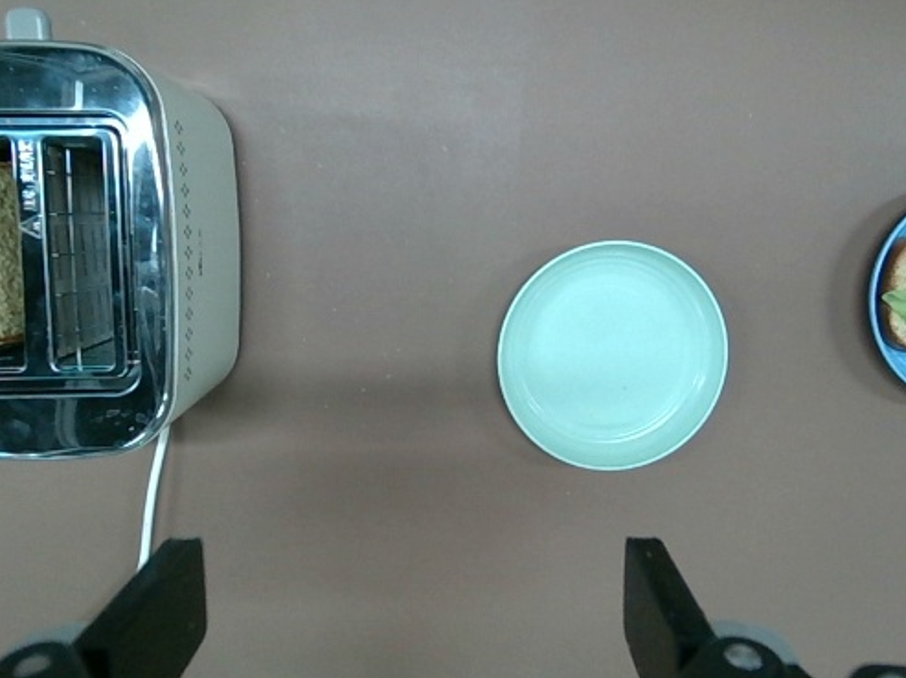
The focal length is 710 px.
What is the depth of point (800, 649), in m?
0.664
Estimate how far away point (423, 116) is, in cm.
60.1
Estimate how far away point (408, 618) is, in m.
0.640
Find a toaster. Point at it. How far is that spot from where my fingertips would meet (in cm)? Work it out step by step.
Where the fingertips would meet: at (417, 553), depth ≈ 16.4 cm
Toaster: at (118, 155), depth ≈ 41.3 cm
Ahead = object depth - fingertip depth = 41.3 - 16.4 = 24.9 cm
Right of the fingertips ≈ -19.0 cm
Down from the fingertips ≈ -13.7 cm
Straight-line distance = √(ahead² + right² + down²) = √(24.9² + (-19.0)² + (-13.7)²) = 34.2 cm
